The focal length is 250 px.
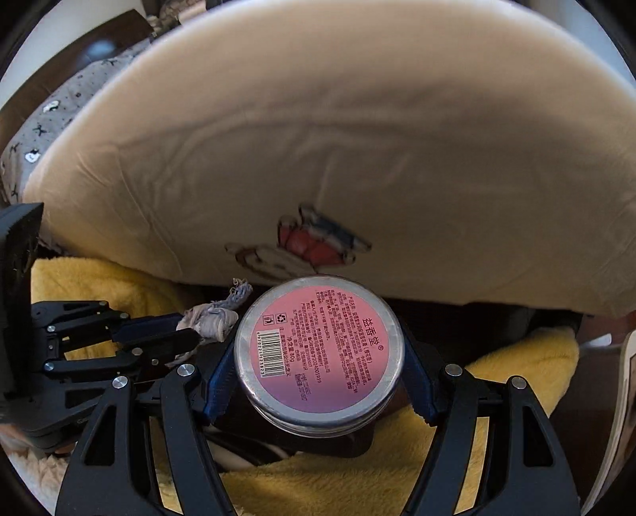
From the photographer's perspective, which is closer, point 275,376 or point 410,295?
point 275,376

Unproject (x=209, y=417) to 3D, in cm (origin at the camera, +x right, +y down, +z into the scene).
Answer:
(-3.2, 4.7, 5.8)

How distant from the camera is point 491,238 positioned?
0.109 meters

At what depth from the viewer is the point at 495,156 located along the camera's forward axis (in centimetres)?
7.1

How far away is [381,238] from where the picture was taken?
13.2 cm

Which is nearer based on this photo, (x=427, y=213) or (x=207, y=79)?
(x=207, y=79)

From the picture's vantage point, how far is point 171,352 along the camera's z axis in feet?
0.399

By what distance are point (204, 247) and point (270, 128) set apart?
0.122 metres

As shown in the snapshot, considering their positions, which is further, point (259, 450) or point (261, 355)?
point (259, 450)

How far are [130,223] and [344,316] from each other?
0.182m

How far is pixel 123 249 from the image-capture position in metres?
0.205

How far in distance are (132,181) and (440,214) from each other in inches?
7.10

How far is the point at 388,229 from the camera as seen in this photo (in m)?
0.123

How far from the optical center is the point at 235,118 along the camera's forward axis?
8.6cm

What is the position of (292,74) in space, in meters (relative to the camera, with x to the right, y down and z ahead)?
(-0.009, -0.069, 0.070)

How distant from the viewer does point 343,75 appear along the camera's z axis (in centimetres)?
6.7

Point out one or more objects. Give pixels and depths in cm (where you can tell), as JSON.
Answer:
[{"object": "rag", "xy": [210, 317]}, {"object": "round metal tin", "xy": [318, 353], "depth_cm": 8.2}]

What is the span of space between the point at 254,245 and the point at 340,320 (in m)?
0.097
